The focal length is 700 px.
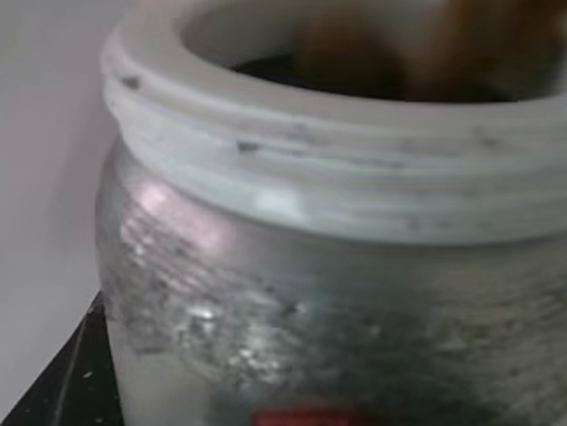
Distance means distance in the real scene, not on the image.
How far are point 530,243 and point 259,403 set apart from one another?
0.96 inches

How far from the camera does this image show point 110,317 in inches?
2.35

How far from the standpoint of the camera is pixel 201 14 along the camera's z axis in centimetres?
6.4

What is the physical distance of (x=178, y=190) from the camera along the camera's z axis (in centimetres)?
5.4

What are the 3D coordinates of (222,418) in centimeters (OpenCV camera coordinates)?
(-0.5, 1.6, 5.4)

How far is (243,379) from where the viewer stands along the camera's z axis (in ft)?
0.176

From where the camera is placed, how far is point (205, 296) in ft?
0.177

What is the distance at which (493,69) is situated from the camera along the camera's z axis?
0.069 metres

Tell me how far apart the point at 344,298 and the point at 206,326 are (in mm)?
11

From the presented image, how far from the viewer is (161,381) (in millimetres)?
56

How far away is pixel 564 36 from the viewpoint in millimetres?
67

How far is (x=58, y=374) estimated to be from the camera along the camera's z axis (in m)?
0.069

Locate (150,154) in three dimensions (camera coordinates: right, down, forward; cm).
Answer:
(-1.0, -0.5, 5.4)

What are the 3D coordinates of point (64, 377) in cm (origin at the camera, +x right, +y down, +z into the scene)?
(-2.2, 1.7, 6.8)
